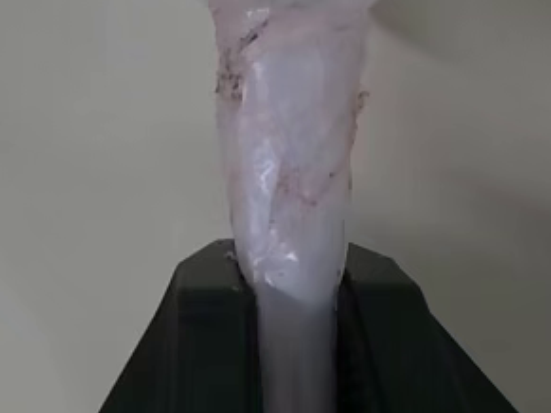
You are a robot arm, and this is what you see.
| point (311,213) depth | 77 mm |
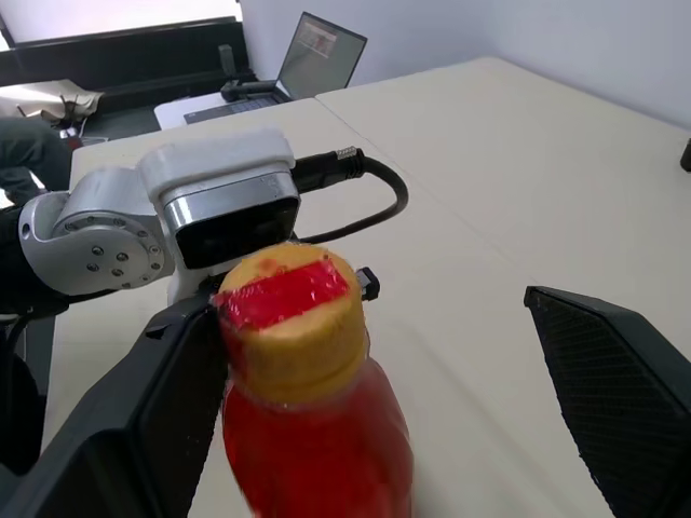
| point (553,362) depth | 92 mm |
